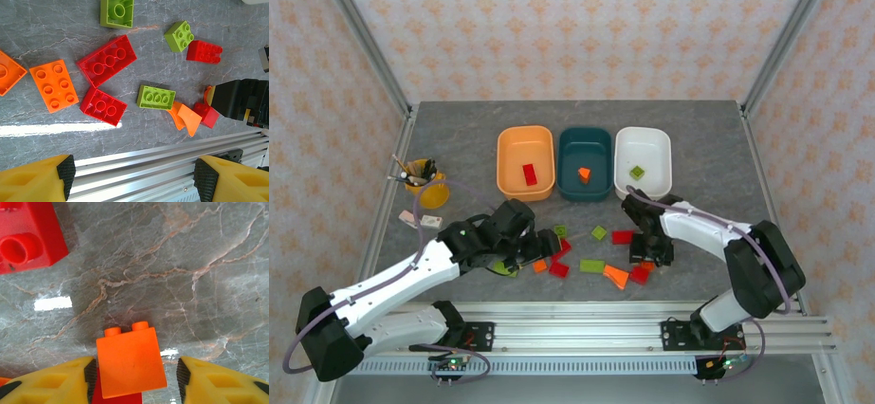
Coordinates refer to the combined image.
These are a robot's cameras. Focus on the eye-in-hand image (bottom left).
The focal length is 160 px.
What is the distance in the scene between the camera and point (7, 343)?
3.97 inches

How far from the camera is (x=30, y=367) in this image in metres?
0.111

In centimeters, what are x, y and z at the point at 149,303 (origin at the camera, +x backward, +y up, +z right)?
(-9.0, -0.1, 0.7)

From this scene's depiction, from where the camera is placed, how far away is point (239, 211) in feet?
0.230

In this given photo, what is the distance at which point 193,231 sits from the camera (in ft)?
0.241

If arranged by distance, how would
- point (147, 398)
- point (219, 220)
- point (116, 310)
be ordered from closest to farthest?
point (219, 220)
point (116, 310)
point (147, 398)

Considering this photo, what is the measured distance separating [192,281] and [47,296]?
7.7cm

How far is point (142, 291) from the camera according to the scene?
8.7 cm

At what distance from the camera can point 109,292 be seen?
8.6 cm

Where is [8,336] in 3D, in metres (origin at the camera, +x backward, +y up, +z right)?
(-0.098, -0.021, -0.077)

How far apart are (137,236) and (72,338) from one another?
0.070 meters

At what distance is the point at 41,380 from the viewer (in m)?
0.066

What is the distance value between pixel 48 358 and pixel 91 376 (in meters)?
0.042

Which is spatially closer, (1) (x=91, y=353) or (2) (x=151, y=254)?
(2) (x=151, y=254)

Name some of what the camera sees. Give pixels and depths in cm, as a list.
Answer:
- orange brick (128, 364): 8.0 cm

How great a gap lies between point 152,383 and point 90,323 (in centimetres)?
4.7

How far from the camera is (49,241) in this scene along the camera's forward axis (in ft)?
0.197

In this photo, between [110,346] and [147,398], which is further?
[147,398]
